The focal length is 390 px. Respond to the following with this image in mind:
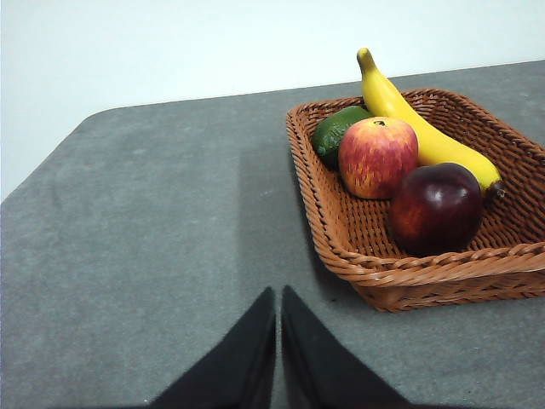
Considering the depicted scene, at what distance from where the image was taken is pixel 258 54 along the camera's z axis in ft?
2.223

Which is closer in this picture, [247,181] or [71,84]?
[247,181]

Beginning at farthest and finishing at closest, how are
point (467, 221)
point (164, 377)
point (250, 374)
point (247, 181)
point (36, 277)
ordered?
point (247, 181) > point (36, 277) > point (467, 221) > point (164, 377) > point (250, 374)

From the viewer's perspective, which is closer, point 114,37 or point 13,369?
point 13,369

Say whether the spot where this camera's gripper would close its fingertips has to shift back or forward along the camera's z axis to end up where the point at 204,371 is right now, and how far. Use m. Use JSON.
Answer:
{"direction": "back", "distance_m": 0.046}

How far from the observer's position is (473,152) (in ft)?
1.104

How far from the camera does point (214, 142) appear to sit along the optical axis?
537mm

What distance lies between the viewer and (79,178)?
478 millimetres

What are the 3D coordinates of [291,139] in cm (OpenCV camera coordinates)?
(1.2, -6.3, 37.2)

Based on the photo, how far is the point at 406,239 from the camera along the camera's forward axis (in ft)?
0.944

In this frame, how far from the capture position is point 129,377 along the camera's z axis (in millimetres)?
241

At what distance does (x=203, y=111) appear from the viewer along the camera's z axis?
0.655 meters

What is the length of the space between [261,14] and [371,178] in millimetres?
436

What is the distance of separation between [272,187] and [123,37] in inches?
16.53

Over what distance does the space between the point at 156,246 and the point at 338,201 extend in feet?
0.568

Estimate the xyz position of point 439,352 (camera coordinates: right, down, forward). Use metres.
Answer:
(0.098, 0.090, 0.237)

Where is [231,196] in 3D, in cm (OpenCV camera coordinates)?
(-5.1, -0.9, 41.2)

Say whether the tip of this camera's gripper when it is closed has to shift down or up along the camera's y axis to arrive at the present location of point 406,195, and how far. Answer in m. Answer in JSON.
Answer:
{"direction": "up", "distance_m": 0.037}

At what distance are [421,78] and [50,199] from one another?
0.618 meters

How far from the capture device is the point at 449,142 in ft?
1.166

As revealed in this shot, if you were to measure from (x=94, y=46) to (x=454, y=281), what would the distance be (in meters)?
0.660

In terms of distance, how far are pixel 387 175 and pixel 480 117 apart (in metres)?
0.126

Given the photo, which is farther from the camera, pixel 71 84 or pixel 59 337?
pixel 71 84

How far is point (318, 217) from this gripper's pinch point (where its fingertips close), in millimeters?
136

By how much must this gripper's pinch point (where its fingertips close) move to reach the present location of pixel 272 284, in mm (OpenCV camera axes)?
(-6, 31, 175)

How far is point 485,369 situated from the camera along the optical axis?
0.225 meters

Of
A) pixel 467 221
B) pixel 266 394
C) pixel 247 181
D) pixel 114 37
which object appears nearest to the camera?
pixel 266 394
